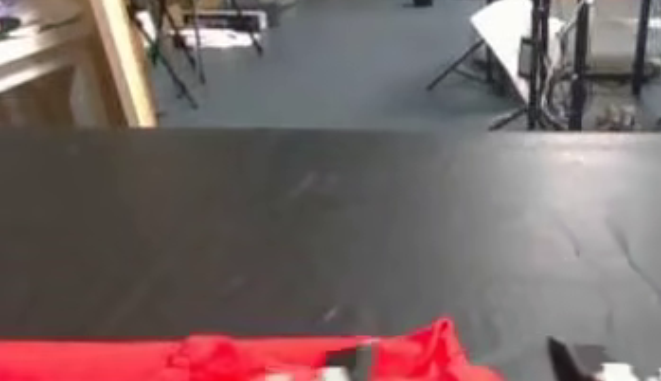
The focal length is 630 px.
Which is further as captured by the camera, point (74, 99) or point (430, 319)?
point (74, 99)

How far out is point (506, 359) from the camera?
0.27m

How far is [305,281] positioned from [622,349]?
16.7cm

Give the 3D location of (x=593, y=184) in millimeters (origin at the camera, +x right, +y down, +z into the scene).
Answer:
(182, -4, 408)

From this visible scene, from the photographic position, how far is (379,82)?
3.56 meters

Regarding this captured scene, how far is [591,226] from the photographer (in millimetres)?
360

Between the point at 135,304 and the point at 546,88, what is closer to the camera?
the point at 135,304

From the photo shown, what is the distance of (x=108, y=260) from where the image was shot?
1.274 feet

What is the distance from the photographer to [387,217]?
0.40 m

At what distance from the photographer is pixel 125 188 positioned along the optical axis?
1.575 ft

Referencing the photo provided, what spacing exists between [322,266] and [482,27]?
2.85 meters

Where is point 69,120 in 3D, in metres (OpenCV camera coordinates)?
(-0.477, -0.129, 1.258)

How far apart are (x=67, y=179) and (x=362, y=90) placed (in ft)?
9.97

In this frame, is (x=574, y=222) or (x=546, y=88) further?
(x=546, y=88)

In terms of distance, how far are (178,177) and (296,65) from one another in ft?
11.99

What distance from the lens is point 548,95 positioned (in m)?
2.20

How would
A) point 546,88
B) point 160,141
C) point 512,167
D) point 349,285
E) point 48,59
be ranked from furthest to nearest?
point 546,88, point 48,59, point 160,141, point 512,167, point 349,285

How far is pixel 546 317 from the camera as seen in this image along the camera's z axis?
291mm

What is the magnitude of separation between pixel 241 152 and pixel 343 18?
16.564 ft

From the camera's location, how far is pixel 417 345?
25.5 centimetres

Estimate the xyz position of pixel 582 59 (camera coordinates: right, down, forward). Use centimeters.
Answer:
(82.9, -43.2, 196.1)

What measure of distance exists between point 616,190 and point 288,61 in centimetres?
388.9

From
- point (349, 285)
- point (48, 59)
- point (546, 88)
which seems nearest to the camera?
point (349, 285)
